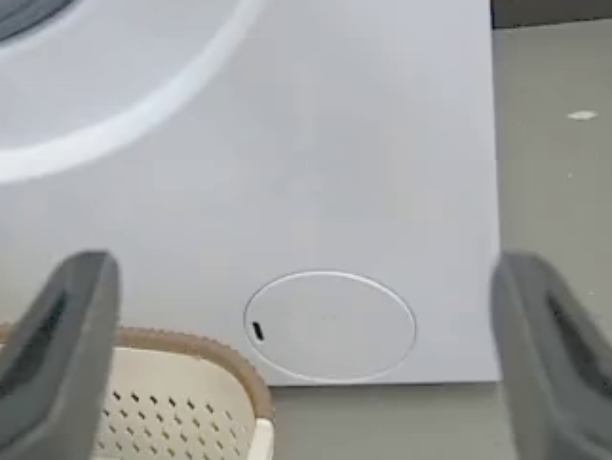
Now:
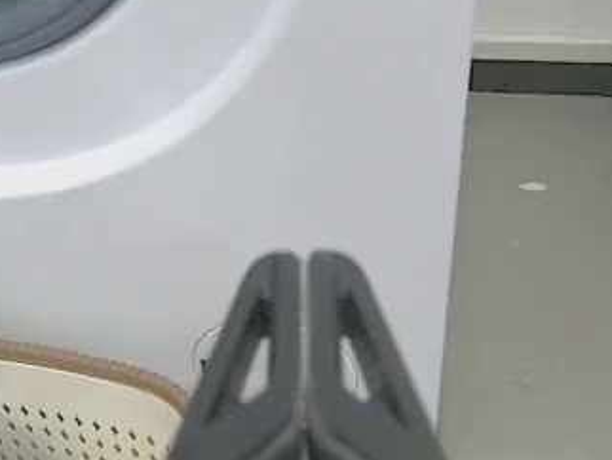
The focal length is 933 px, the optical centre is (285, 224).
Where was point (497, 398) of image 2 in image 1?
hidden
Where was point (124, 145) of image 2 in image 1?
[143, 107]
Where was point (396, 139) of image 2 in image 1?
[420, 60]
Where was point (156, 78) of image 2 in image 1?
[166, 32]
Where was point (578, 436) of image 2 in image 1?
out of view
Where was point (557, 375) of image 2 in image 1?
out of view
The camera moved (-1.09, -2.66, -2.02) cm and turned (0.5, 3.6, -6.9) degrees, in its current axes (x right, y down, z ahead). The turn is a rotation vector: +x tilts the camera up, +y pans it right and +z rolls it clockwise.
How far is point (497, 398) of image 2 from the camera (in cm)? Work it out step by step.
Match in image 1: hidden, so can't triangulate
Estimated depth ~ 72.9 cm
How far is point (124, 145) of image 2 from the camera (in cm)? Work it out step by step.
Match in image 1: (143, 107)
Lens distortion: small
With the camera's turn undone = (143, 107) rotated by (-0.5, -3.6, 6.9) degrees = (98, 94)
Parallax in y = 94 - 145 = -51 px
Pixels from centre = 94 - 224 = -130 px
Depth = (focal length * move down - pixels from centre * move ahead) / parallax = (933 * (-2.66) - (-130) * (-2.02)) / (-51) = (-2481.78 - 262.6) / (-51) = -2744.38 / (-51) = 53.8 cm
